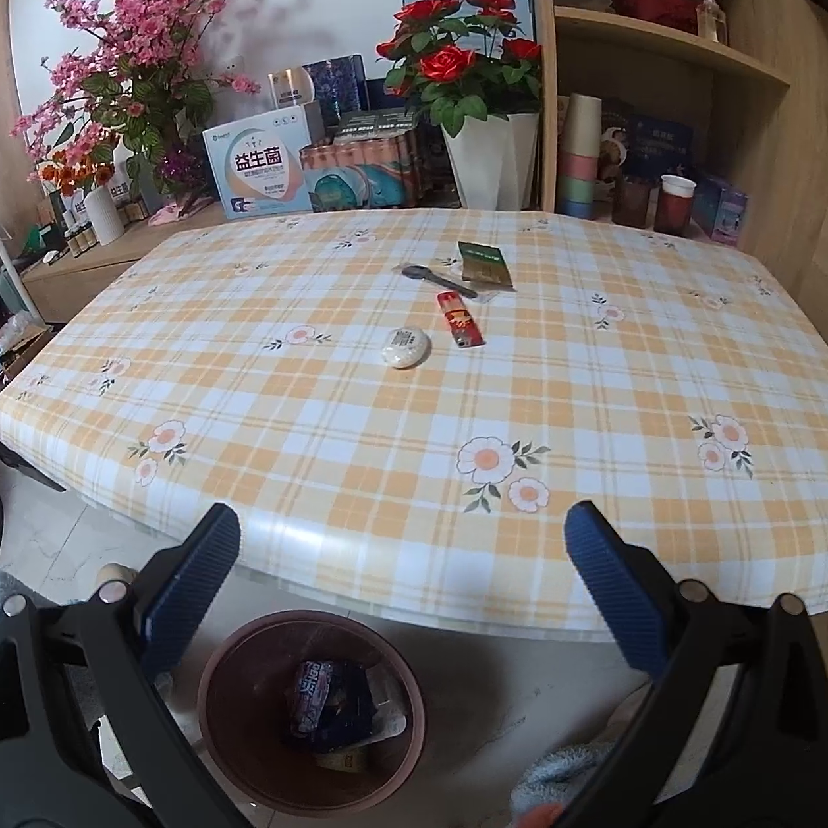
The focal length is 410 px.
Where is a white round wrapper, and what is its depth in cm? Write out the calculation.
Position in the image: (406, 348)
Edge pixels: (382, 349), (431, 349)
Size in pixels = 431 − 382 = 49 px
Actual size ≈ 4.2 cm
Depth = focal length × actual size ÷ size in pixels = 410 × 4.2 ÷ 49 = 35.1 cm
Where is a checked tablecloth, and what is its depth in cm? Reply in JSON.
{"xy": [569, 394], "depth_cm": 30.6}
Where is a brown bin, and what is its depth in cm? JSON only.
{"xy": [312, 710], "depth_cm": 43.2}
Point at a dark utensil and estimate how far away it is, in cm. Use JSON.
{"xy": [439, 280], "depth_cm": 44.3}
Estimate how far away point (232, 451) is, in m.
0.297
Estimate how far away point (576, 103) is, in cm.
47.2
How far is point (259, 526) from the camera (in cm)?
25.1
